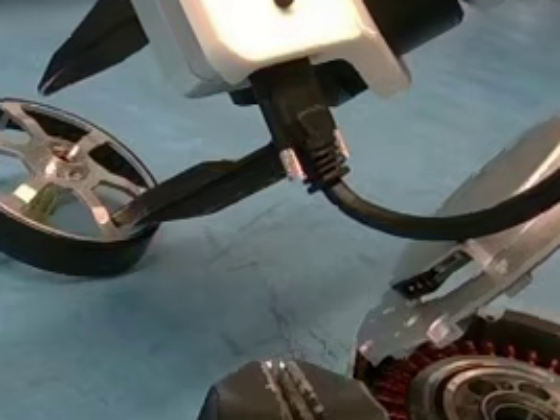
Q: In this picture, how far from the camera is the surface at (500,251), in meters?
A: ~0.208 metres.
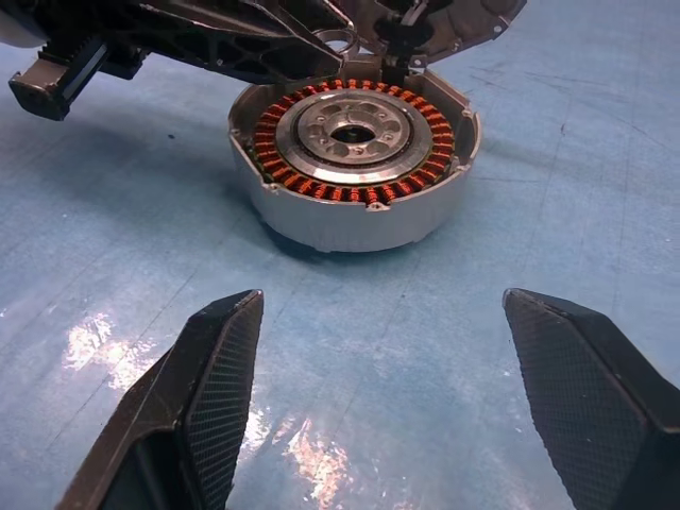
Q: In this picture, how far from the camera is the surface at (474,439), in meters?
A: ~0.121 metres.
